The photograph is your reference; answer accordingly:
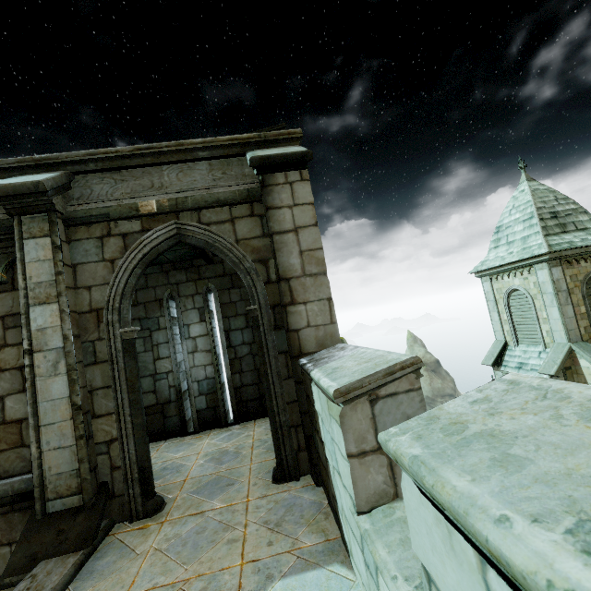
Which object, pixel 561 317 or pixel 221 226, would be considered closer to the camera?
pixel 221 226

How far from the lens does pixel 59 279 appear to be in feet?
13.1

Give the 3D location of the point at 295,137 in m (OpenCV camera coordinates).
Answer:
(-0.01, -2.58, 4.81)

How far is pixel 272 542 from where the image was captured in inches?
120

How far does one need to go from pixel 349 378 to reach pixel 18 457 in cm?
491

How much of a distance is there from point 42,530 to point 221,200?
4.75 m

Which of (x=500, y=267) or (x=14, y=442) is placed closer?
(x=14, y=442)

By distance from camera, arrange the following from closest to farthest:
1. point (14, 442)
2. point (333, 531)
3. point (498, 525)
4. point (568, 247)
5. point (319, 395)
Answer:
point (498, 525)
point (319, 395)
point (333, 531)
point (14, 442)
point (568, 247)

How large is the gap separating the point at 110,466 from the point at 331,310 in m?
3.66

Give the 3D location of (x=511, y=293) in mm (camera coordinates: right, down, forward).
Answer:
(13511, -145, 18516)

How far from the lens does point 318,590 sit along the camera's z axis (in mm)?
2404

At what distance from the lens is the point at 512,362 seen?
60.2ft

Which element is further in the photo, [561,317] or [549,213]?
[549,213]

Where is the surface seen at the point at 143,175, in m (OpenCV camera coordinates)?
(-2.38, -1.87, 4.62)

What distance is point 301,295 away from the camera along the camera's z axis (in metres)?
4.15

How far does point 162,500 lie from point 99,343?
7.79 feet

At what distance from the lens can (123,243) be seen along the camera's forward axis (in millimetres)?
4332

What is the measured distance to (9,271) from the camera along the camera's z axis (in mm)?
4336

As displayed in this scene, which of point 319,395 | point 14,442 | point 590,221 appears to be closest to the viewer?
point 319,395

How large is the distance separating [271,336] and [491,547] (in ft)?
12.5

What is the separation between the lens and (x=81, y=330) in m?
4.14

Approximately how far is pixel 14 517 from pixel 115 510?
1.37m

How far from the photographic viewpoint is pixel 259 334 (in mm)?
4422
